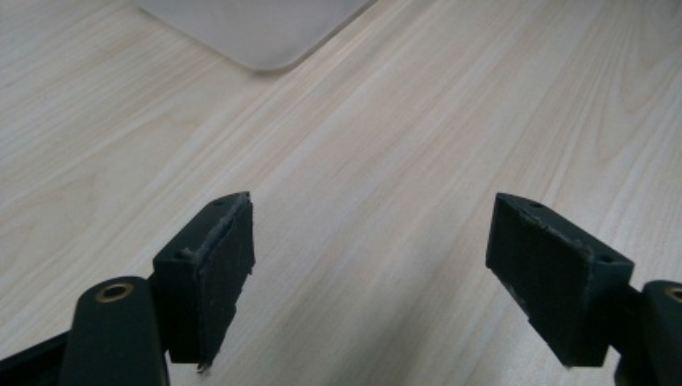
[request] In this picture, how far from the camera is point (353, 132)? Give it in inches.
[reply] About 7 in
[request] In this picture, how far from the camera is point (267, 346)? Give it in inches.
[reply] About 5 in
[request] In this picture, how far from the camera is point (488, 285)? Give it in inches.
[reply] About 5 in
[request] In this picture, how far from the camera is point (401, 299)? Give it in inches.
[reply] About 5 in
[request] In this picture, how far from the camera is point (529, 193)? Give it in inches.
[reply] About 6 in
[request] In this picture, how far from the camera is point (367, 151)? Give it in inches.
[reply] About 7 in
